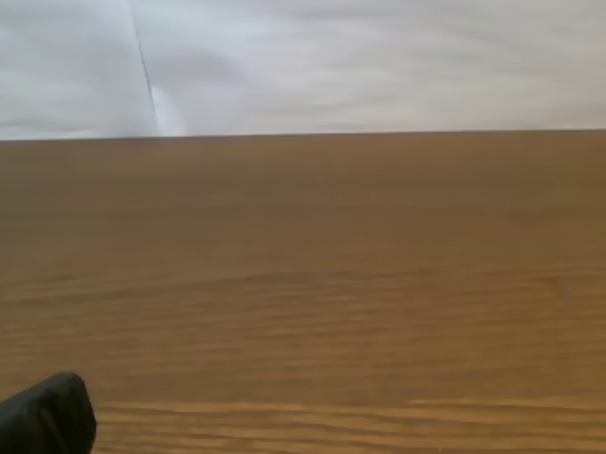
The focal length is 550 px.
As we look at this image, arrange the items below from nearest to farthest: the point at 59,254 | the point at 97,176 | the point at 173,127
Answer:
the point at 59,254
the point at 97,176
the point at 173,127

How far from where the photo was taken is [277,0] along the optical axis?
22.20 inches

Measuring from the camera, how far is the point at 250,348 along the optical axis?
353 millimetres

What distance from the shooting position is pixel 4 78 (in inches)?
25.17

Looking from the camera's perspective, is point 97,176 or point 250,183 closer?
point 250,183

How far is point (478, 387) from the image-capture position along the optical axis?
0.310 m

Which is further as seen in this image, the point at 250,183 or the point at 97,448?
the point at 250,183

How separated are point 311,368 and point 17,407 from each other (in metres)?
0.259

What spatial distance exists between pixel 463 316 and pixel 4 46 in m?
0.556

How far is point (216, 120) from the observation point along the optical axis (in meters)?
0.642

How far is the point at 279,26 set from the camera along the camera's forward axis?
1.894 feet

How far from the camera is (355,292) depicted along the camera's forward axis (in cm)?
39.3

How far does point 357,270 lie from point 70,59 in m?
0.414

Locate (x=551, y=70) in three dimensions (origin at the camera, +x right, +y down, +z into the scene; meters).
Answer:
(0.265, -0.168, 0.570)

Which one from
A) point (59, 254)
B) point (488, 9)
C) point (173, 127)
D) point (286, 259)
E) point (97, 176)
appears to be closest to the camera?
point (286, 259)

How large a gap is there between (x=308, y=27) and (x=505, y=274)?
0.332 metres

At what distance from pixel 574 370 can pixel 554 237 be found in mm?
146

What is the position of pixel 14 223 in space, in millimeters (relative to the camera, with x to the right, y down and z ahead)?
(-252, -3, 510)

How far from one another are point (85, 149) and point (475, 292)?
0.465 metres

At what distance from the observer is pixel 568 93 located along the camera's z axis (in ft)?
1.911

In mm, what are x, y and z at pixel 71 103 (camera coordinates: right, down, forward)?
(-258, -138, 649)

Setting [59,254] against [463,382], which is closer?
[463,382]

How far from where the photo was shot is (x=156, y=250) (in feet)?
1.500
